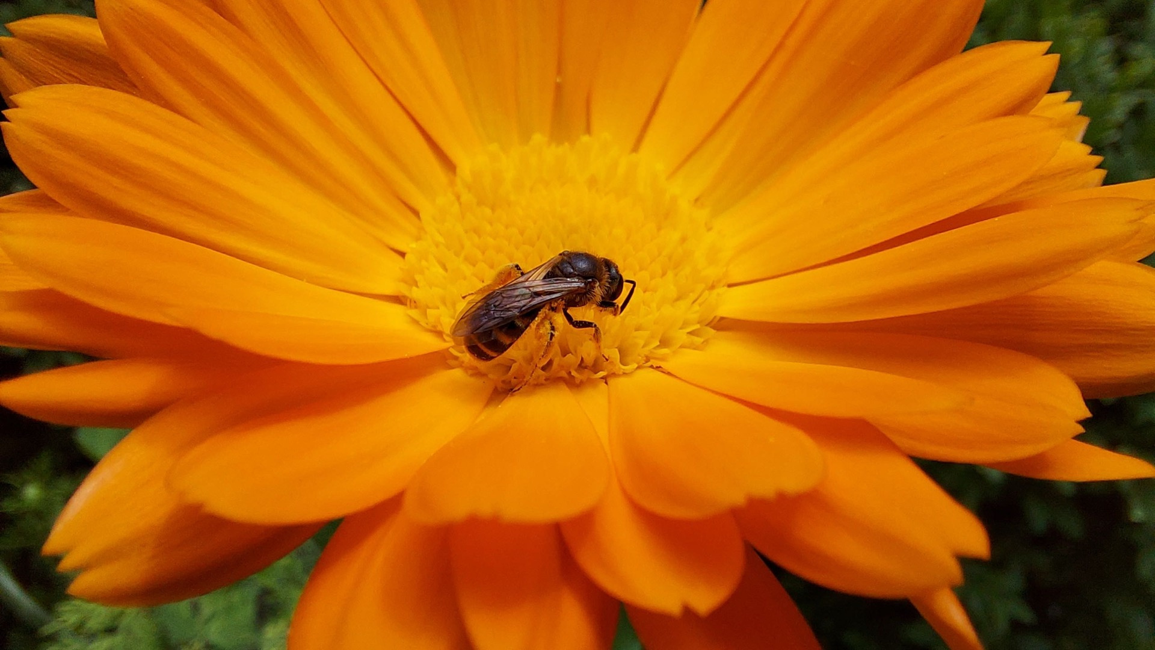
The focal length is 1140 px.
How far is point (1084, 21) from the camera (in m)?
0.062
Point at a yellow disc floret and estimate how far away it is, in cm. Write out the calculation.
Pixel: (569, 220)
Edge pixels: (421, 236), (722, 273)
Apparent size = √((722 - 421)² + (273 - 236)²) = 303 px
Physical size ≈ 1.6 cm
Distance = focal length · physical size / apparent size = 1140 · 1.6 / 303 = 6.0 cm
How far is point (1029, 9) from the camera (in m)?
0.063
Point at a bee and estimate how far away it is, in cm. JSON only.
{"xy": [538, 302], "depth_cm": 5.2}
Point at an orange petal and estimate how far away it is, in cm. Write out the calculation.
Pixel: (945, 265)
Edge pixels: (720, 313), (1146, 213)
Apparent size = √((1146 - 720)² + (313 - 213)²) = 438 px
Physical size ≈ 1.8 cm
Distance = focal length · physical size / apparent size = 1140 · 1.8 / 438 = 4.7 cm
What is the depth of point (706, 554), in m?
0.039
